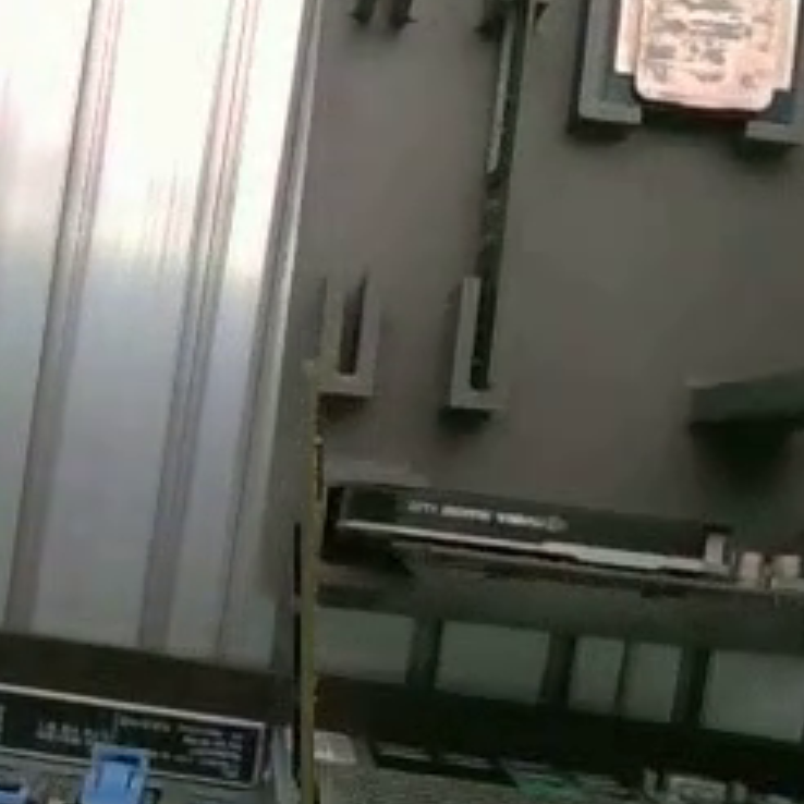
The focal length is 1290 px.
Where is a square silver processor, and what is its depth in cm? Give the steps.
Pixel: (710, 21)
Edges: (623, 19), (795, 38)
Size in the image = sqrt((795 - 623)**2 + (38 - 19)**2) = 173 px
Real size ~ 4.8 cm
Distance = focal length * real size / size in the image = 1290 * 4.8 / 173 = 35.8 cm
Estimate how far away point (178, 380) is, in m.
0.375
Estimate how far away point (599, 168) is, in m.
0.362
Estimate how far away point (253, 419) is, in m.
0.375
